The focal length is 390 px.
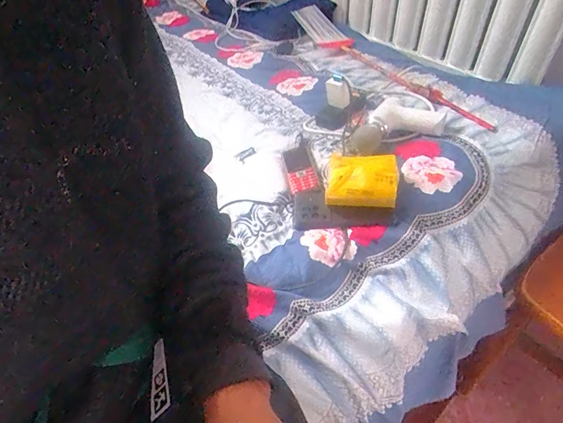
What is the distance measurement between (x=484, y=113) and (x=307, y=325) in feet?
1.780

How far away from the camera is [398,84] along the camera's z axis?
2.863 feet

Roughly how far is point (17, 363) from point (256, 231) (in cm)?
38.6

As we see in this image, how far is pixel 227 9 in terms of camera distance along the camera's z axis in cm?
124.1

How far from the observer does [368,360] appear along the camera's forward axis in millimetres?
506

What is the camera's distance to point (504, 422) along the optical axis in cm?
85.3

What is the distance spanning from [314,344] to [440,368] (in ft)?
0.648

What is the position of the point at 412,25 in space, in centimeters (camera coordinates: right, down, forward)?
(35.3, -50.2, 104.8)

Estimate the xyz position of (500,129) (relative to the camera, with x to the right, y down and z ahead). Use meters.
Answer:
(0.409, -0.153, 0.723)

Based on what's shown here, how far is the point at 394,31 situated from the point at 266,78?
423 millimetres

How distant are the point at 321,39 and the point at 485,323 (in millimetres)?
790

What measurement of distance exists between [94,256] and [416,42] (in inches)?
41.11

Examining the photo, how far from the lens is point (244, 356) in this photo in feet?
1.136

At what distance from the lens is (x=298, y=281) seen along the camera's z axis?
22.49 inches

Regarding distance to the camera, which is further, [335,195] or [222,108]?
[222,108]

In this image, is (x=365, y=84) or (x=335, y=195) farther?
(x=365, y=84)

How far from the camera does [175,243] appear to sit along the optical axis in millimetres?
341

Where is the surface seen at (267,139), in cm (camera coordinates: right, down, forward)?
(-3.0, -15.0, 80.8)

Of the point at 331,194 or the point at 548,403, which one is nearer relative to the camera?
the point at 331,194

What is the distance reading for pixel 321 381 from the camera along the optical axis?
0.505 metres

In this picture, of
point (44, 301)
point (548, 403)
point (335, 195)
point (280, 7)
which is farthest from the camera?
point (280, 7)

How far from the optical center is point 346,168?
619 millimetres

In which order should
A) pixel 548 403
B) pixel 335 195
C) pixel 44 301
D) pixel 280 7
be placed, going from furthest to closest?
pixel 280 7
pixel 548 403
pixel 335 195
pixel 44 301
